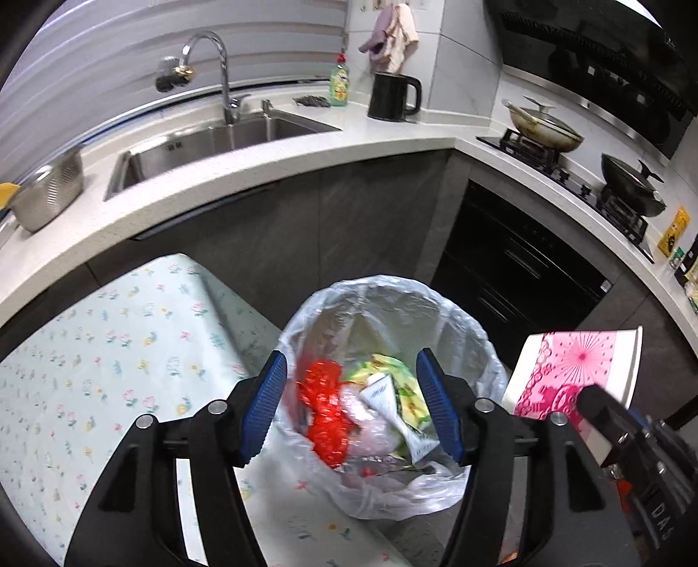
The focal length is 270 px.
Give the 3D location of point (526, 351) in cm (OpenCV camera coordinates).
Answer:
(11.1, 4.3, 13.9)

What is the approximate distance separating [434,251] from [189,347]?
3.207ft

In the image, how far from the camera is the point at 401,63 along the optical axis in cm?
71.0

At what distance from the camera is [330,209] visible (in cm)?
62.1

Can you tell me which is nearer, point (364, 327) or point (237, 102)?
point (364, 327)

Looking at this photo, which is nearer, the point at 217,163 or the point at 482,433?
the point at 482,433

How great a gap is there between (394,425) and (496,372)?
5.23 inches

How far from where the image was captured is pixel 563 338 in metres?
0.12

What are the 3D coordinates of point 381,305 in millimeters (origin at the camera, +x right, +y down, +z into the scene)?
(40, 28, 336)

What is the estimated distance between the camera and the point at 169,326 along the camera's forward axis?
255 millimetres

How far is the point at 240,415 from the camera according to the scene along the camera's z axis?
0.07m

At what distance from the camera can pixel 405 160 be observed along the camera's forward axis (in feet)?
2.21

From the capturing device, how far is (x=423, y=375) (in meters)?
0.11

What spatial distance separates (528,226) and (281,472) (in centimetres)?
85.8

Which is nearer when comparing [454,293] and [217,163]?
[217,163]

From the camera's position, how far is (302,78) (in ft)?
2.83

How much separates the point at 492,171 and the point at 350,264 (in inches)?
21.24

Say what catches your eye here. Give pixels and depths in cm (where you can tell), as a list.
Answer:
- floral cloth (109, 349)
- clear plastic bag (436, 323)
- black kettle (393, 96): 68.1 cm
- white counter (306, 153): 46.4 cm
- sink (210, 144): 70.6 cm
